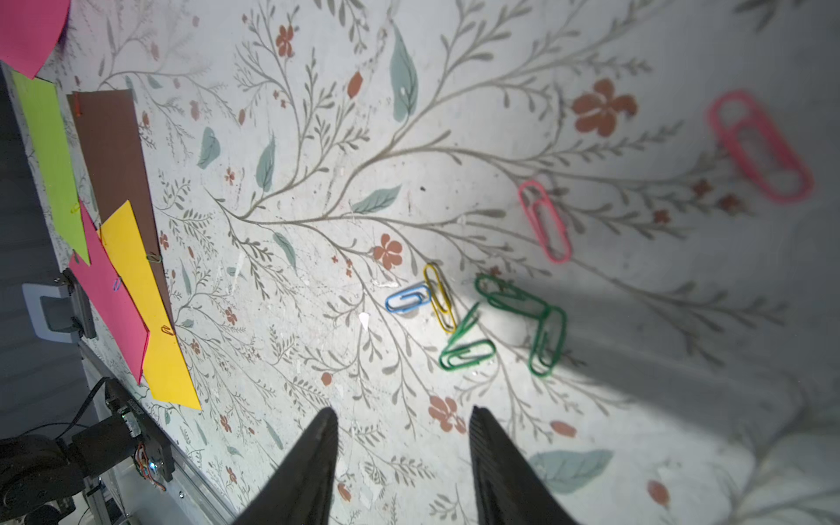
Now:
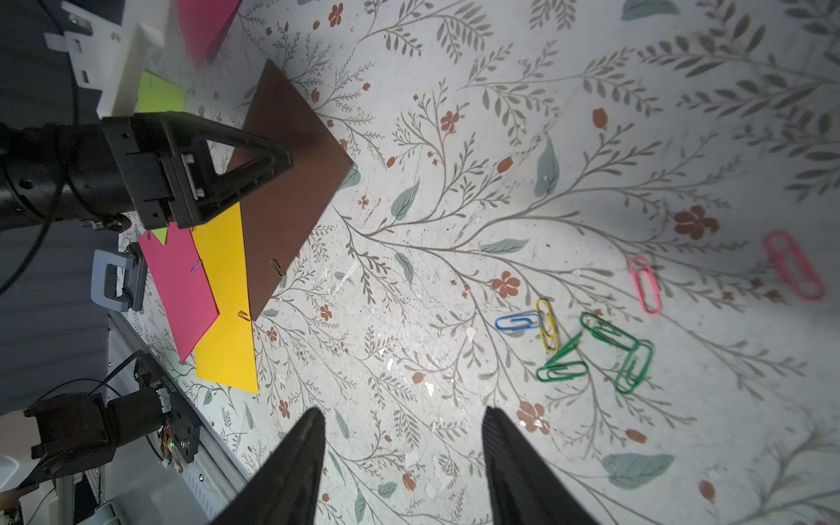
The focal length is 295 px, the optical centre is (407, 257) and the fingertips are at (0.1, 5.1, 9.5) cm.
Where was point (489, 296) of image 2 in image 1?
[373, 270]
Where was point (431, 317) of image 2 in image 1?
[323, 306]
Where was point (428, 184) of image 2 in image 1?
[283, 136]
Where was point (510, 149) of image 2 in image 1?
[356, 60]
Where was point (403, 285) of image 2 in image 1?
[289, 272]
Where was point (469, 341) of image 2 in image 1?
[365, 329]
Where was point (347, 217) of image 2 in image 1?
[220, 199]
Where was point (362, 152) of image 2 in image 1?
[214, 112]
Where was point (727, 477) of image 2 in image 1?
[683, 475]
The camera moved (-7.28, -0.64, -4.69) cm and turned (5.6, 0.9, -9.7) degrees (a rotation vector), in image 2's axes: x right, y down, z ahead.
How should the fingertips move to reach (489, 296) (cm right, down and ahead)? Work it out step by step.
Same point in image 1: (373, 270)
Lens distortion: small
Corrected for the turn = (373, 270) rotated by (-5.6, -0.9, 9.7) degrees = (364, 293)
Parallax in x = 364 - 489 = -125 px
Pixels from centre = 364 - 407 = -43 px
Depth = (focal length * move right - pixels from centre * move ahead) / parallax = (295 * (-7.28) - (-43) * (-4.69)) / (-125) = (-2147.6 - 201.67) / (-125) = -2349.27 / (-125) = 18.8 cm
Right of the camera ≈ 5.3 cm
Down from the camera ≈ 2.3 cm
From the fingertips = (right, down, depth) - fingertips = (5.3, 2.3, 18.8) - (0.1, 5.1, 9.5) = (5.2, -2.8, 9.3) cm
Between the fingers? no
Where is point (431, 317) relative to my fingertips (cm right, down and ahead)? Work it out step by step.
Same point in image 1: (323, 306)
Lens distortion: small
Corrected for the turn = (323, 306) rotated by (-5.6, -0.9, 9.7) degrees = (307, 321)
Parallax in x = 307 - 431 = -124 px
Pixels from centre = 307 - 407 = -100 px
Depth = (focal length * move right - pixels from centre * move ahead) / parallax = (295 * (-7.28) - (-100) * (-4.69)) / (-124) = (-2147.6 - 469) / (-124) = -2616.6 / (-124) = 21.1 cm
Right of the camera ≈ 1.7 cm
Down from the camera ≈ 4.0 cm
From the fingertips = (right, down, depth) - fingertips = (1.7, 4.0, 21.1) - (0.1, 5.1, 9.5) = (1.6, -1.1, 11.6) cm
Between the fingers? no
